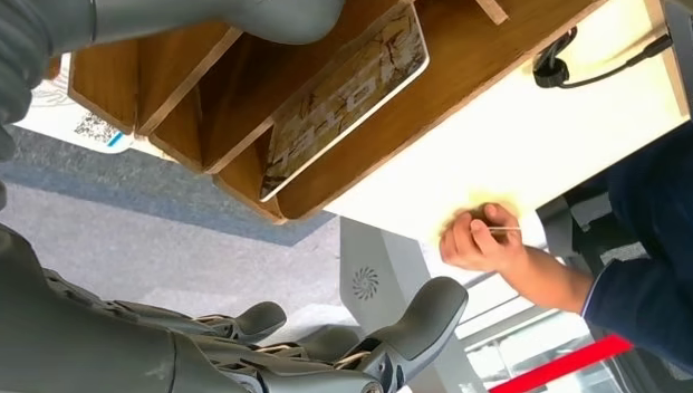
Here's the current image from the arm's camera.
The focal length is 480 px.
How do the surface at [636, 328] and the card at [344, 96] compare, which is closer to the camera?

It's the card at [344, 96].

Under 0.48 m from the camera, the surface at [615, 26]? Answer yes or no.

yes

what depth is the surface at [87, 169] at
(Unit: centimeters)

It's roughly 143.7 cm from the lens.

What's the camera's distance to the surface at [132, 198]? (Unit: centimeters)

Its depth is about 161.1 cm.

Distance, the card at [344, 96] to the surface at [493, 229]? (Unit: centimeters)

My estimate is 46.4 cm.

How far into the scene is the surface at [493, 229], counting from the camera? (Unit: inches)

Close to 21.5 in.

